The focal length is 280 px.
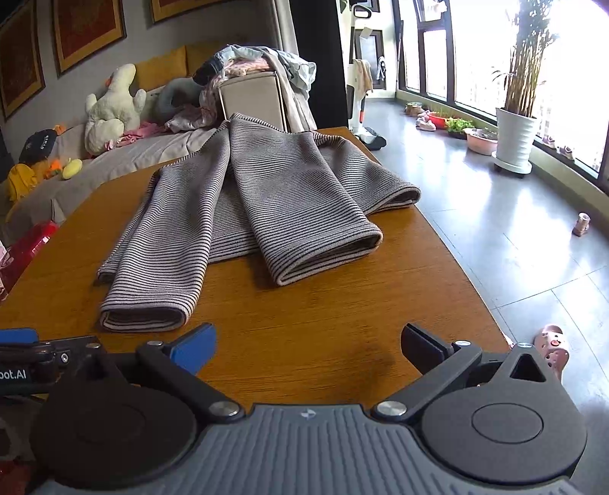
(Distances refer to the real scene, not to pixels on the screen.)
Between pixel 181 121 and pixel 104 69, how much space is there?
1.164 metres

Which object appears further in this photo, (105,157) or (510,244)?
(105,157)

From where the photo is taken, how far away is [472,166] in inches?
63.48

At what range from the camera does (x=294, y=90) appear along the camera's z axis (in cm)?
123.2

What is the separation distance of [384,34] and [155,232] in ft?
14.453

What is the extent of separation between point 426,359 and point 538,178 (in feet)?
6.882

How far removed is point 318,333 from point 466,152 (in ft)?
7.248

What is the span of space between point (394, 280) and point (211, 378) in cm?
14.2

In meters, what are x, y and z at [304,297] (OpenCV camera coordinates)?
(-0.003, 0.027, 0.199)

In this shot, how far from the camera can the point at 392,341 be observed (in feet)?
0.528

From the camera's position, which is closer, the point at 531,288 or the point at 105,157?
the point at 531,288

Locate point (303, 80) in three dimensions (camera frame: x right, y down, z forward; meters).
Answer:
(-0.020, -0.860, 1.180)

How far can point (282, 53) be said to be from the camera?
106.4 centimetres

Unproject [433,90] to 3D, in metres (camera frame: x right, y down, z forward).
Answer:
(1.533, -2.059, 2.789)

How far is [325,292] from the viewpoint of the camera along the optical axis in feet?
0.657

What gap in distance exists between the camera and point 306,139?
383 millimetres

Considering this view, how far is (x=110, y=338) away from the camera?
18.3 cm

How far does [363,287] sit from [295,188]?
0.149 m

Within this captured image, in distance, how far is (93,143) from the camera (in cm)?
132.1

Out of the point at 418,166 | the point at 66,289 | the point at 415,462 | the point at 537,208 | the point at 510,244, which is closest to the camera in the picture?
the point at 415,462

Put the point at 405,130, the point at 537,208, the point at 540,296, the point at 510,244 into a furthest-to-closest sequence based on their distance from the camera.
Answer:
1. the point at 405,130
2. the point at 537,208
3. the point at 510,244
4. the point at 540,296

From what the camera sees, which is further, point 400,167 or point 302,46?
point 400,167

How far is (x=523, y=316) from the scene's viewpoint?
71.8 centimetres
